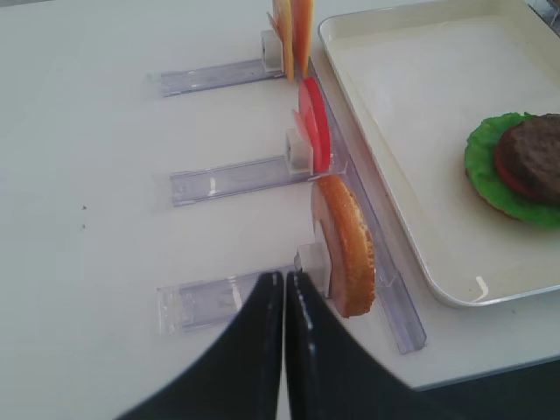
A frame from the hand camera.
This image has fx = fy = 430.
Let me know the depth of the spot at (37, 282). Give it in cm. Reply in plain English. Somewhere near 34.4cm.
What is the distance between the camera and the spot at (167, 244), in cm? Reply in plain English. It's about 36.0cm away.
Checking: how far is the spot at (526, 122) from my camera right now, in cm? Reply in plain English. That's 36.9cm.
